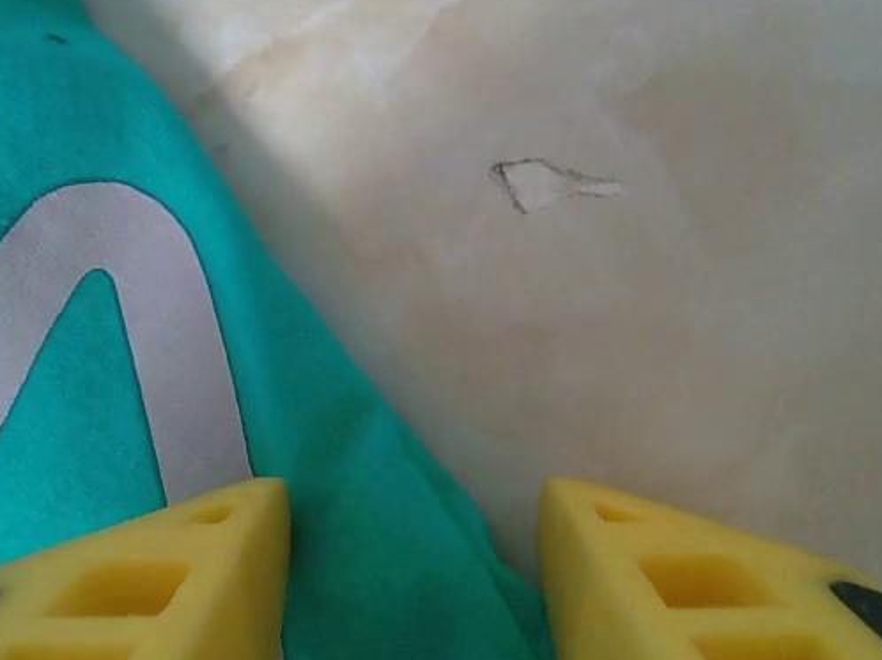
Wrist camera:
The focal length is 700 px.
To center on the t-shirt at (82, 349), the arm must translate left.
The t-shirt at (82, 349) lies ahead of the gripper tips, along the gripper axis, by 1.8 centimetres.
